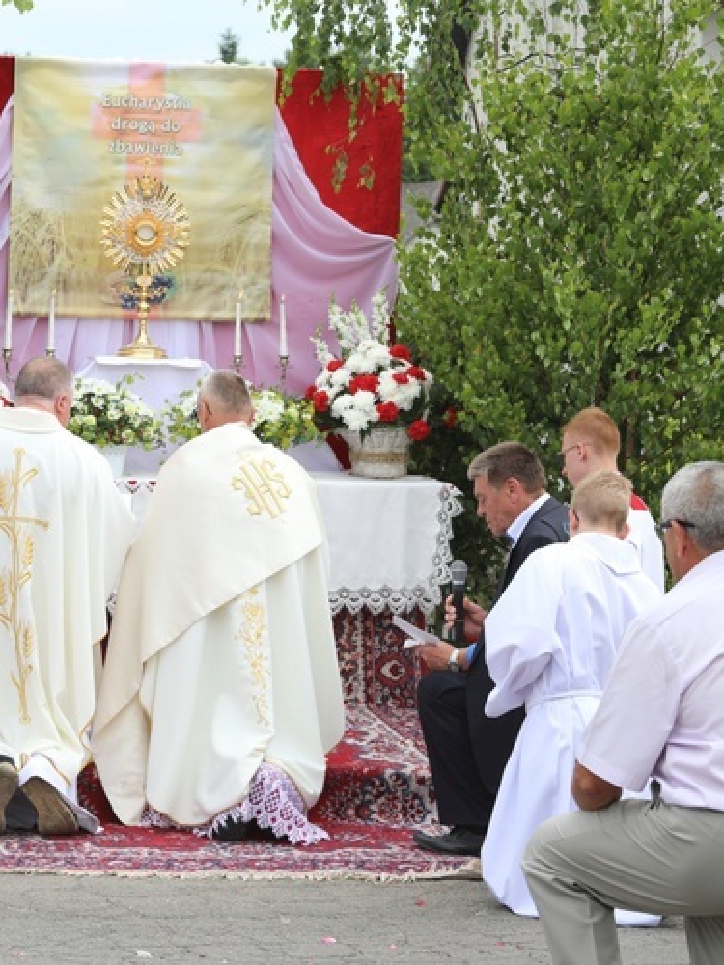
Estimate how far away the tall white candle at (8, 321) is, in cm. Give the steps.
Edge pixels: (12, 289), (6, 354)
Real span ≈ 33.3 cm
Apparent span = √((12 - 6)² + (354 - 289)²) = 65 px
Focal length ≈ 2160 px
Depth = focal length × real span / apparent span = 2160 × 33.3 / 65 = 1106.6 cm
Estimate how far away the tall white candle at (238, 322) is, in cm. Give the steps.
Edge pixels: (238, 291), (238, 363)
Real span ≈ 37.3 cm
Apparent span = 363 - 291 = 72 px
Depth = focal length × real span / apparent span = 2160 × 37.3 / 72 = 1119.0 cm
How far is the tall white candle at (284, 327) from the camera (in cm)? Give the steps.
Edge pixels: (284, 295), (283, 359)
Real span ≈ 32.9 cm
Apparent span = √((284 - 283)² + (359 - 295)²) = 64 px
Depth = focal length × real span / apparent span = 2160 × 32.9 / 64 = 1110.4 cm
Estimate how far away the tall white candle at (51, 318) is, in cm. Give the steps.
Edge pixels: (54, 289), (50, 355)
Real span ≈ 34.2 cm
Apparent span = √((54 - 50)² + (355 - 289)²) = 66 px
Depth = focal length × real span / apparent span = 2160 × 34.2 / 66 = 1119.3 cm
